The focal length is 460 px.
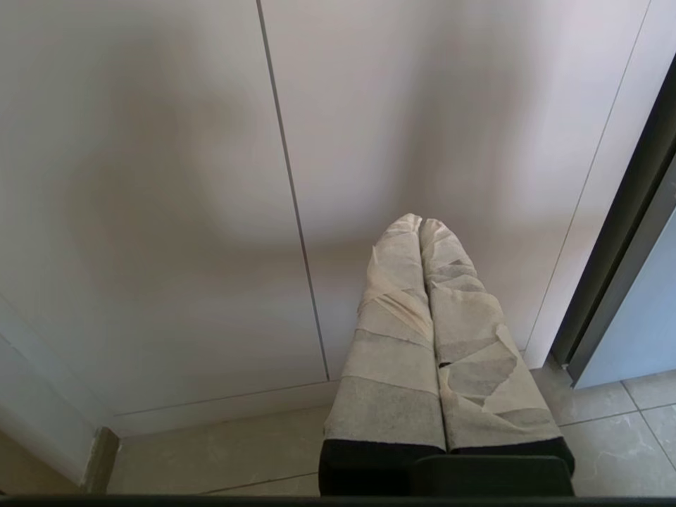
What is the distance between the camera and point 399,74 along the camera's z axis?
21.59 inches

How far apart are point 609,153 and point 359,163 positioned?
0.391 metres

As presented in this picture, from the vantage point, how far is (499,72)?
562 millimetres

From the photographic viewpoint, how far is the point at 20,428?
0.751m

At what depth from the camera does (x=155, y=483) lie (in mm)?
1000

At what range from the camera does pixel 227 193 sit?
0.630 metres

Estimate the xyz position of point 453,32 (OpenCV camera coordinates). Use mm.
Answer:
(131, -253, 521)

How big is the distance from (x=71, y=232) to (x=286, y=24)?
0.389m

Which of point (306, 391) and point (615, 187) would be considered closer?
point (615, 187)

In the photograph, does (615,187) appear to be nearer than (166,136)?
No

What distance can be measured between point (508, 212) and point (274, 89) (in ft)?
1.364

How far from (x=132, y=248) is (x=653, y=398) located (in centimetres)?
116.1

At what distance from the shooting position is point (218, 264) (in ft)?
2.353

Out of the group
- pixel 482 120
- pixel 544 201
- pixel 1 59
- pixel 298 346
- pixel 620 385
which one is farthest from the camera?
pixel 620 385

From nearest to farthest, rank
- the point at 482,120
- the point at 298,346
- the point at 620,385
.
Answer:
the point at 482,120, the point at 298,346, the point at 620,385

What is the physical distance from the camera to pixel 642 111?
0.632 m

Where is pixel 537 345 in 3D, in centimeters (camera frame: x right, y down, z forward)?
(46.1, 21.3, 103.5)

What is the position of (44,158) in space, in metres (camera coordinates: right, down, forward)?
(-0.336, -0.110, 0.559)

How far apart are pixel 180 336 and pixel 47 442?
0.277m

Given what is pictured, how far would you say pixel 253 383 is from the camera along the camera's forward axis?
961 mm

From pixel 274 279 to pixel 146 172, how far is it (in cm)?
25.8

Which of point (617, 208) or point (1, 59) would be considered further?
point (617, 208)

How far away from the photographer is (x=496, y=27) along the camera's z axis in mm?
523
